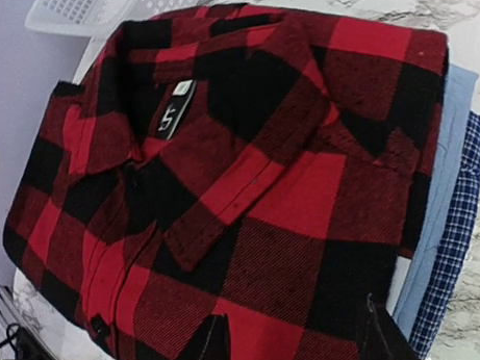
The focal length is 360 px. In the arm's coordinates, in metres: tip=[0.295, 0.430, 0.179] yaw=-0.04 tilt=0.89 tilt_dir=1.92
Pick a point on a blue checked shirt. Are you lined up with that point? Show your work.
Blue checked shirt: pixel (459, 235)
Spot straight below the gripper: (336, 311)
Error right in the image ~ 0.055 m
Error up in the image ~ 0.030 m
Image right, in the arm's axes = (cos(yaw), sin(yaw)) = (cos(-0.04), sin(-0.04)) = (0.999, -0.040)
Image up, in the arm's axes = (-sin(yaw), cos(yaw)) = (0.040, 0.999)
Move = error right * image right + error up * image up = 0.055 * (0.999, -0.040) + 0.030 * (0.040, 0.999) = (0.056, 0.028) m
New position = tip + move = (0.295, 0.430) + (0.056, 0.028) = (0.351, 0.458) m
Distance to move = sqrt(0.056**2 + 0.028**2) = 0.063 m
Lined up (within 0.02 m)? 0.063 >= 0.02, so no
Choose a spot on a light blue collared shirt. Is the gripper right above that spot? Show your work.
Light blue collared shirt: pixel (441, 183)
Spot straight below the gripper: (336, 311)
Error right in the image ~ 0.048 m
Error up in the image ~ 0.059 m
Image right, in the arm's axes = (cos(yaw), sin(yaw)) = (cos(-0.04), sin(-0.04)) = (0.999, -0.040)
Image up, in the arm's axes = (-sin(yaw), cos(yaw)) = (0.040, 0.999)
Move = error right * image right + error up * image up = 0.048 * (0.999, -0.040) + 0.059 * (0.040, 0.999) = (0.050, 0.057) m
New position = tip + move = (0.295, 0.430) + (0.050, 0.057) = (0.345, 0.487) m
Distance to move = sqrt(0.050**2 + 0.057**2) = 0.076 m
Lined up (within 0.02 m)? 0.076 >= 0.02, so no
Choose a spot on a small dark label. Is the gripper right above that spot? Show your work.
Small dark label: pixel (175, 109)
Spot straight below the gripper: (336, 311)
Error right in the image ~ -0.083 m
Error up in the image ~ 0.105 m
Image right, in the arm's axes = (cos(yaw), sin(yaw)) = (cos(-0.04), sin(-0.04)) = (0.999, -0.040)
Image up, in the arm's axes = (-sin(yaw), cos(yaw)) = (0.040, 0.999)
Move = error right * image right + error up * image up = -0.083 * (0.999, -0.040) + 0.105 * (0.040, 0.999) = (-0.079, 0.108) m
New position = tip + move = (0.295, 0.430) + (-0.079, 0.108) = (0.216, 0.538) m
Distance to move = sqrt((-0.079)**2 + 0.108**2) = 0.134 m
Lined up (within 0.02 m)? 0.134 >= 0.02, so no
